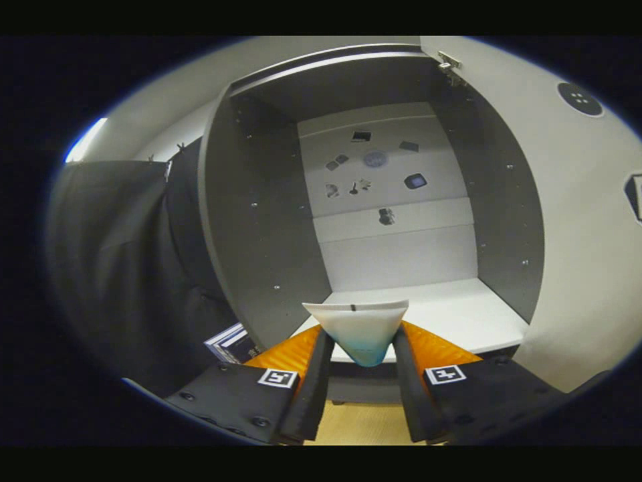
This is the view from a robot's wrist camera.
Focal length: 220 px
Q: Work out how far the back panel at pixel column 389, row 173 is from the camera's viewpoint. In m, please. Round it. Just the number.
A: 0.48
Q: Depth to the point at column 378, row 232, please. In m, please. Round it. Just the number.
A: 0.50
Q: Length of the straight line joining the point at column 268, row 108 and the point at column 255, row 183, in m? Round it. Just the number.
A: 0.24
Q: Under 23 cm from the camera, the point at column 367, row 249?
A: no
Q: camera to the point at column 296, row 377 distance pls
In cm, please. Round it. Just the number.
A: 8
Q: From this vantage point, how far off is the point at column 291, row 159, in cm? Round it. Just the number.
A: 49
